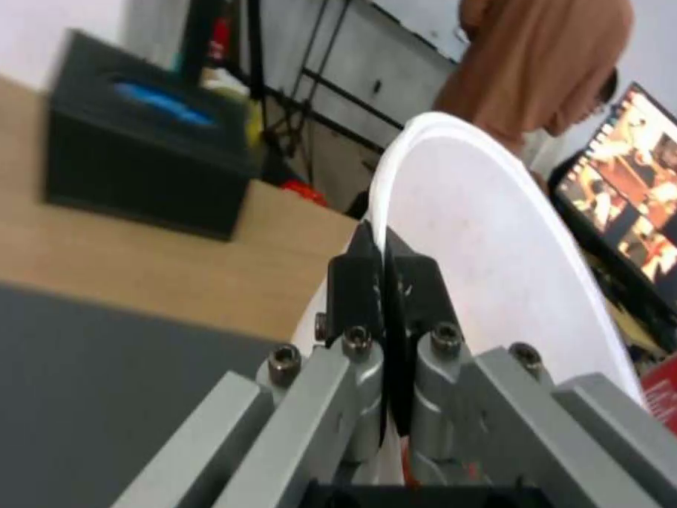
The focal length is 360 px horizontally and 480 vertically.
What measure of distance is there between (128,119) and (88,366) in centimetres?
18.1

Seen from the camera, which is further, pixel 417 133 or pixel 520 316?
pixel 520 316

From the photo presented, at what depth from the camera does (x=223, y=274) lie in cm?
43.7

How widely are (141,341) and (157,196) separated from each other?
0.407 feet

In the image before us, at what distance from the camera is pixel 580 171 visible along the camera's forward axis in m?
1.32

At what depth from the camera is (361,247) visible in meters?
0.13

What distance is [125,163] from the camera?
1.198 ft

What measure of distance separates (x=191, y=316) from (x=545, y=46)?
1.23 m

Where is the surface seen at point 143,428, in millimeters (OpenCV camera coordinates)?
(-160, 108, 297)

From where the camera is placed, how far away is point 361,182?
2.81 metres

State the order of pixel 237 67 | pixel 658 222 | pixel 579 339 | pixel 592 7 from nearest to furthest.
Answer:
pixel 579 339 < pixel 592 7 < pixel 658 222 < pixel 237 67

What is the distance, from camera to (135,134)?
354 mm

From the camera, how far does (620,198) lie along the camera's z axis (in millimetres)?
1275

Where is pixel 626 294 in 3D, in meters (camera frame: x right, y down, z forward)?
(1.122, 0.118, 1.375)

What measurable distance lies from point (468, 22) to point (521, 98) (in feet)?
0.88

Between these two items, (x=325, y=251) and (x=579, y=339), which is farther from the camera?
(x=325, y=251)

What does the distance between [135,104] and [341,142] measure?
9.115 ft

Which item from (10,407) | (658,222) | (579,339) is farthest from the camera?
(658,222)

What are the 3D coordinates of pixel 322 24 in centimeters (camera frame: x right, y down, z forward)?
(-11.6, -125.5, 260.8)

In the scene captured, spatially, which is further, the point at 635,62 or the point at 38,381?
the point at 635,62

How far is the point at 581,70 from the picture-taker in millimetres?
1135

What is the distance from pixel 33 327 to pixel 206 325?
14.2cm

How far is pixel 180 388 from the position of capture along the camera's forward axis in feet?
1.09
